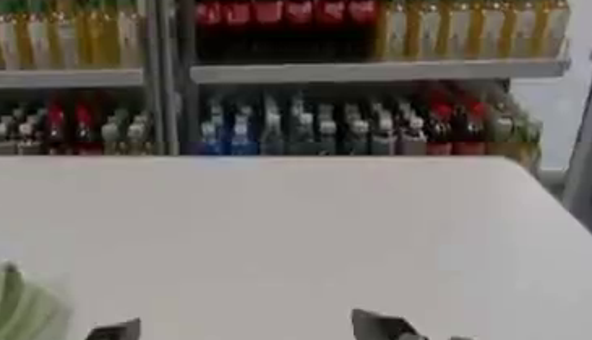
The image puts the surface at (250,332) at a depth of 0.35 m.
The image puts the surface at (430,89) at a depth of 1.52 m.
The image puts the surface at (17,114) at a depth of 1.42 m.
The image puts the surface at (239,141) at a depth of 1.36 m.
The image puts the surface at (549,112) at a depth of 1.86 m.
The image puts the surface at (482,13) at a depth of 1.30 m.
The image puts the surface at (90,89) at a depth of 1.46 m.
